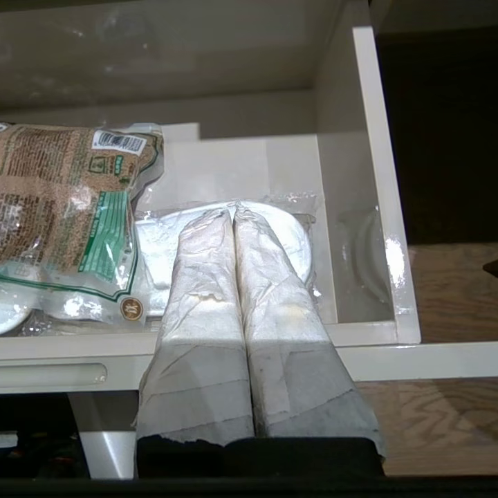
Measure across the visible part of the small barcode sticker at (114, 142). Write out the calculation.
Real size ~ 5.6 cm
Endpoints: (92, 139), (145, 146)
Size in pixels = sqrt((145 - 92)**2 + (146 - 139)**2) = 53 px
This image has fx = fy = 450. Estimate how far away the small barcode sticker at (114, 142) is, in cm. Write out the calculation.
Distance = focal length * real size / size in pixels = 450 * 5.6 / 53 = 47.5 cm
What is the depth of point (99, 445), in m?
0.580
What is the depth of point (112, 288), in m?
0.421
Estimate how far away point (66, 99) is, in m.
0.516
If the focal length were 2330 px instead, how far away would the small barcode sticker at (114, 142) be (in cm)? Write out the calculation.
Distance = focal length * real size / size in pixels = 2330 * 5.6 / 53 = 246.2 cm
